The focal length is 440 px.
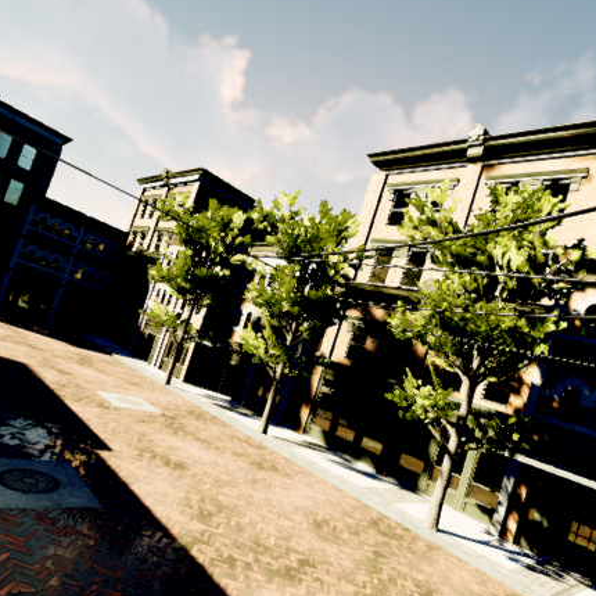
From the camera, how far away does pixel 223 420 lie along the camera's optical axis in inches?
770

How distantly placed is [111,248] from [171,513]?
117 feet

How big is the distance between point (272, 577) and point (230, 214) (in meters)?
19.0

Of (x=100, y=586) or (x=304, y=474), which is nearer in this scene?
(x=100, y=586)

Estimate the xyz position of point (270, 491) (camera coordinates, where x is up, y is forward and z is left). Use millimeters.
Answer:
(-5296, 11806, 764)

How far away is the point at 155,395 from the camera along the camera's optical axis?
20.2 m

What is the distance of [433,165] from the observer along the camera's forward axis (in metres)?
22.0

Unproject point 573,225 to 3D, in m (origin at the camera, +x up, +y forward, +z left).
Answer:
(2.60, 16.90, -9.97)

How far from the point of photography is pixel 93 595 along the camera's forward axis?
5.28 meters

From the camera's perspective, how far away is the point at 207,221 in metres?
22.4

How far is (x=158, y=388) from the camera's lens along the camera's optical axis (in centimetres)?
2233

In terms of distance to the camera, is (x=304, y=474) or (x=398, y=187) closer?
(x=304, y=474)

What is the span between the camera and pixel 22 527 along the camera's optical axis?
20.4 ft

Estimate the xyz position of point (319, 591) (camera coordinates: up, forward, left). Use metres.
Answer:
(-5.01, 7.32, -0.35)

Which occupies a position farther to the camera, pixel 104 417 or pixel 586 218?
pixel 586 218

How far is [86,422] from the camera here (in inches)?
491

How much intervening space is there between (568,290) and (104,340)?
33599mm

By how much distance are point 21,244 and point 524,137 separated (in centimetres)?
3487

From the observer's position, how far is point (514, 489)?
48.0 feet

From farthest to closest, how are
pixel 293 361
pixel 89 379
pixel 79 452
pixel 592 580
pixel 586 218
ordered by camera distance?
pixel 293 361
pixel 89 379
pixel 586 218
pixel 592 580
pixel 79 452

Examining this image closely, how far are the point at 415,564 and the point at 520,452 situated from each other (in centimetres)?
596

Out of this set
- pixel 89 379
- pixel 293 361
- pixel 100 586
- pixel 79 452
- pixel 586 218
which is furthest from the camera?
pixel 293 361

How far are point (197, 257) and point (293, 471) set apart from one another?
13277 millimetres
